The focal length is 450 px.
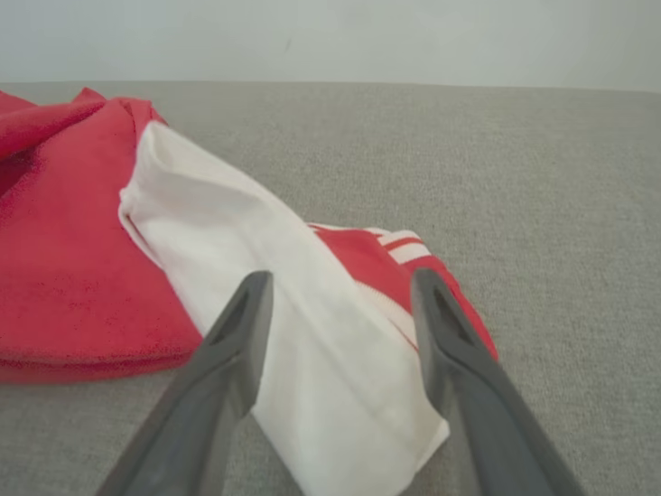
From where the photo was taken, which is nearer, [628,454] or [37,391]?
[628,454]

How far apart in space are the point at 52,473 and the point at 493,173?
0.863ft

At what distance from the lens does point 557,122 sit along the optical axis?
0.34 m

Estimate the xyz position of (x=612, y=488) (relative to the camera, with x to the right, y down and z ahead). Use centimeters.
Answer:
(9.5, 8.1, 13.6)

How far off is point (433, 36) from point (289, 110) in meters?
0.31

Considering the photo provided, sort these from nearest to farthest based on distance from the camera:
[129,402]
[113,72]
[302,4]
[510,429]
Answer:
1. [510,429]
2. [129,402]
3. [302,4]
4. [113,72]

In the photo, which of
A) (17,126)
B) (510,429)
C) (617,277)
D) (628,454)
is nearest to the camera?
(510,429)

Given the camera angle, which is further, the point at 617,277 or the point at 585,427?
the point at 617,277

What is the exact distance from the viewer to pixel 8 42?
651 millimetres

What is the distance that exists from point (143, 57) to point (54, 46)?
0.13m

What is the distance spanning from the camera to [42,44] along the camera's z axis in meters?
0.65

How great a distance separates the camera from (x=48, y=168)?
0.713 ft

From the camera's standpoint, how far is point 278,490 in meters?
0.14

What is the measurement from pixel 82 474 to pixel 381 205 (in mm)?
181

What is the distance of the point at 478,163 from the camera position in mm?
282

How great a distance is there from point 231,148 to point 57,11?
502 mm

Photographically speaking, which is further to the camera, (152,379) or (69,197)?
(69,197)

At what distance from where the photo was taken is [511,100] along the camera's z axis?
14.90 inches

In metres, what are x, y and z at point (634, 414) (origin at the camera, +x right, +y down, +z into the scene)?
(0.113, 0.062, 0.153)

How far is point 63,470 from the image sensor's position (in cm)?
15.4

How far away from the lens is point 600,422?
152mm

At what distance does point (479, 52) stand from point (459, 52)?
0.03 m

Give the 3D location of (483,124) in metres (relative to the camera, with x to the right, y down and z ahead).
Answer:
(0.117, -0.094, 0.334)
